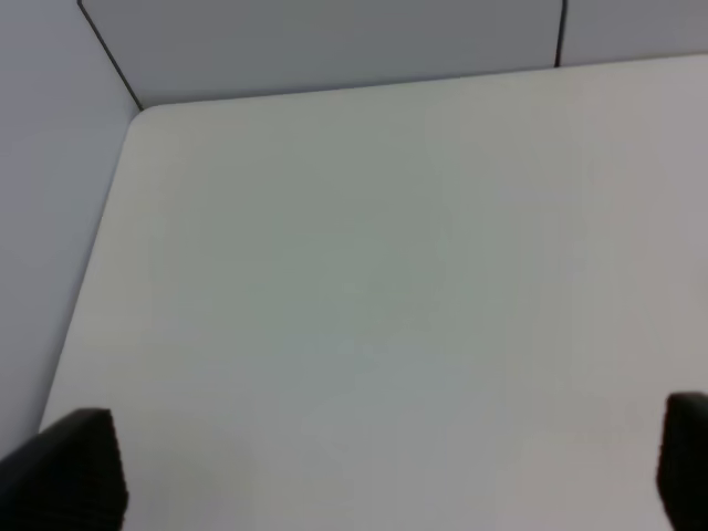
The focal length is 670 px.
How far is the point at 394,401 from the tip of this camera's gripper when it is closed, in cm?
33.2

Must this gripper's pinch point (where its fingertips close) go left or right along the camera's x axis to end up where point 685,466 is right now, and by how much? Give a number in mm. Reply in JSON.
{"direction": "right", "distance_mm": 50}

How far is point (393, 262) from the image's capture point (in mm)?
517

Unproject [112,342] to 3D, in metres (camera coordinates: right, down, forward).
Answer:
(-0.185, 0.055, 0.505)

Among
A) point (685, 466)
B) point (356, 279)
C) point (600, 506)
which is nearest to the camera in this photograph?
point (685, 466)

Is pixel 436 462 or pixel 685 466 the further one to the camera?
pixel 436 462

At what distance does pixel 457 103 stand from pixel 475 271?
0.615ft

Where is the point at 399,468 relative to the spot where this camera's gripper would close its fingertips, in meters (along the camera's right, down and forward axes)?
(0.022, 0.095, 0.300)

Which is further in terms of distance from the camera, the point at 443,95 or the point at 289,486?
the point at 443,95

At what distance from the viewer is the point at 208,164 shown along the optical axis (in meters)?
0.60

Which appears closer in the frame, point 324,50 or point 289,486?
point 289,486

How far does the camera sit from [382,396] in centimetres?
45.3

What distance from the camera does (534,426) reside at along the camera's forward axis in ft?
1.41

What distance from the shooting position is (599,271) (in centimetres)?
49.1

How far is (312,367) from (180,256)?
156 millimetres

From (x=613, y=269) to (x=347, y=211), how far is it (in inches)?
8.23

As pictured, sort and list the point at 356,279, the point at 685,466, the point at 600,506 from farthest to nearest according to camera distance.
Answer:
the point at 356,279 → the point at 600,506 → the point at 685,466

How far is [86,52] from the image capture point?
1.944 ft

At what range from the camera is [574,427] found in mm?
425

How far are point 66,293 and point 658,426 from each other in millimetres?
442

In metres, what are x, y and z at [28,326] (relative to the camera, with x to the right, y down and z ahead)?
(-0.241, 0.042, 0.491)

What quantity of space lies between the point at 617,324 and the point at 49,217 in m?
0.43

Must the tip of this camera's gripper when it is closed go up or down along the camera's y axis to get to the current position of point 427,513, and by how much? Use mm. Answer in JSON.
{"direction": "down", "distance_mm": 117}

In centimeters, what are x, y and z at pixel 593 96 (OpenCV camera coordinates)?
(20.5, -15.2, 59.6)

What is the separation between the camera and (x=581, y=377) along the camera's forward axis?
44.4cm

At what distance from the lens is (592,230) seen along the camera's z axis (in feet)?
1.68

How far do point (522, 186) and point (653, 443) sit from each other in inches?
8.78
